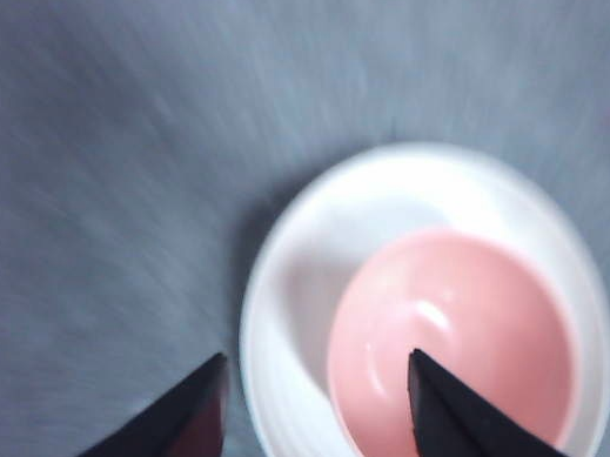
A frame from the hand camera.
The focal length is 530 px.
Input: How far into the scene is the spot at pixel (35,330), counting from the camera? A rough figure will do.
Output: 256 millimetres.
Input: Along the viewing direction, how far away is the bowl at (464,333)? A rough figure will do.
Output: 289 millimetres.
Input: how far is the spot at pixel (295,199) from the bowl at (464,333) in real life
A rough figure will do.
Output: 119 millimetres.
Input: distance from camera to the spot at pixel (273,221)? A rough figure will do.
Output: 291 millimetres.
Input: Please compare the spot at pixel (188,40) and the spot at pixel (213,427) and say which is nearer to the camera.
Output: The spot at pixel (213,427).
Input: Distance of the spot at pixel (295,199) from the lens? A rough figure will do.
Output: 296 millimetres.
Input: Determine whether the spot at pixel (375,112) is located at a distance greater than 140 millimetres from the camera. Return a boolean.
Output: True
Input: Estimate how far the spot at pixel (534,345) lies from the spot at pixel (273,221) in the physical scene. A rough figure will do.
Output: 147 millimetres.
